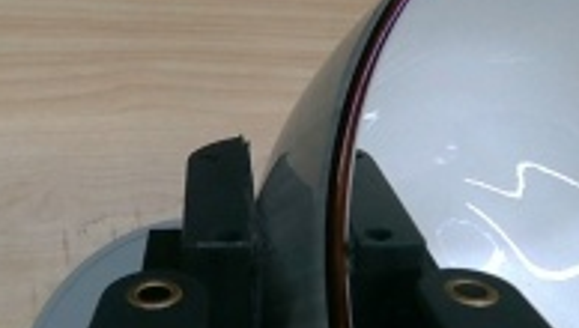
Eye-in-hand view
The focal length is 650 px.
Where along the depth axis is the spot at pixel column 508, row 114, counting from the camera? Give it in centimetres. 17.2
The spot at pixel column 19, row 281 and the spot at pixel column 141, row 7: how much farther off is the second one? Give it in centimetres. 8.5
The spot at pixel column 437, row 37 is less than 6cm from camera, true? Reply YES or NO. NO
